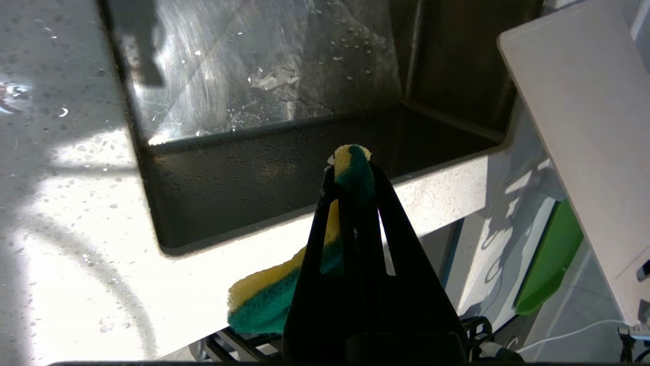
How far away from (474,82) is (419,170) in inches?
9.10

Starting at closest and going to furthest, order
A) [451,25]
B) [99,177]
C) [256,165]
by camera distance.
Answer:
1. [99,177]
2. [256,165]
3. [451,25]

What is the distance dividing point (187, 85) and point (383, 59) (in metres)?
0.340

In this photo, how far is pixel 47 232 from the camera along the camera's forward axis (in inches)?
8.10

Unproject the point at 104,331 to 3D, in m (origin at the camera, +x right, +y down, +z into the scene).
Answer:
(-0.174, 0.113, 0.255)

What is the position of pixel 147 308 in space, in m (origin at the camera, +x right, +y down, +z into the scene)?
(-0.148, 0.100, 0.269)

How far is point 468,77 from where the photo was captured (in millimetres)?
547

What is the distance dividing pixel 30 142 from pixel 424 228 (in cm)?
41.6

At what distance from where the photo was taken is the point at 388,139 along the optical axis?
51.1 cm

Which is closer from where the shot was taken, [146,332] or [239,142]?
[146,332]

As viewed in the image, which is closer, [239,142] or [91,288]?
[91,288]

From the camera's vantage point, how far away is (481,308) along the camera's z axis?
761mm

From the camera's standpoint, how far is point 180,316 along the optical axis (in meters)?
0.290

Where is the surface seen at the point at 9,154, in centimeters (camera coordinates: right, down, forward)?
(-17.6, -1.8, 18.1)

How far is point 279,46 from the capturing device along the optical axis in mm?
476

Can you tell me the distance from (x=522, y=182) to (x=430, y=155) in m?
0.285

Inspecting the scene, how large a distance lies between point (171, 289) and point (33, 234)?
0.106 metres

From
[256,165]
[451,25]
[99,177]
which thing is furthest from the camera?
[451,25]

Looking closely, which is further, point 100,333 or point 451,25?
point 451,25

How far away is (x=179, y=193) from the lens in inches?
13.82

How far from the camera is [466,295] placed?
2.238 ft

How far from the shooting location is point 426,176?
0.414 m

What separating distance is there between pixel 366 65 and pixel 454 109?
0.172 meters
